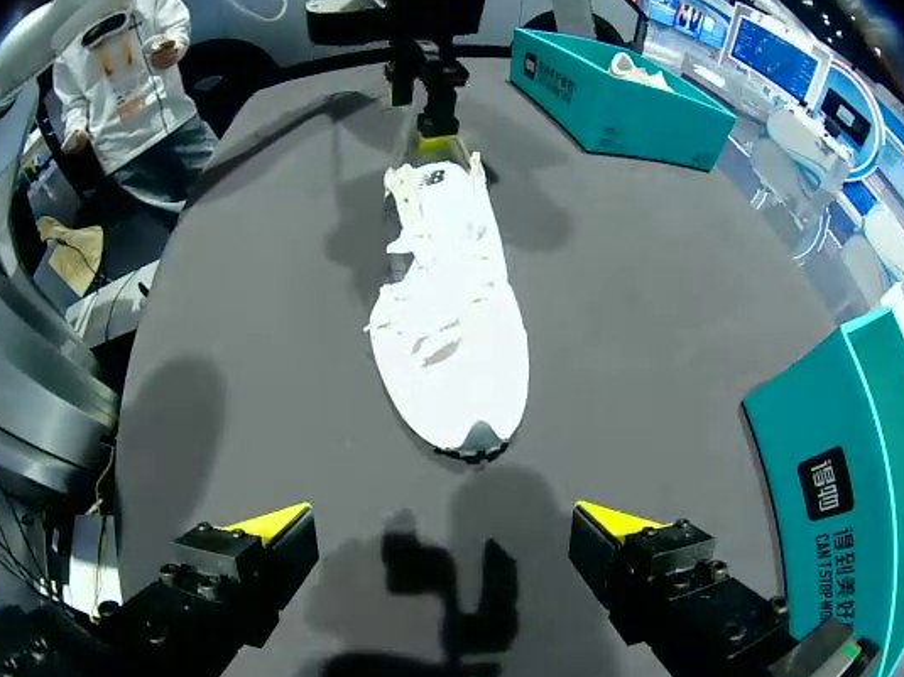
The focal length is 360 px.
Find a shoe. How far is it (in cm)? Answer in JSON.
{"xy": [446, 314], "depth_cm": 22.4}
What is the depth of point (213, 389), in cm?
26.9
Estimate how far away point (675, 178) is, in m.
0.419
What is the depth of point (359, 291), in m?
0.310
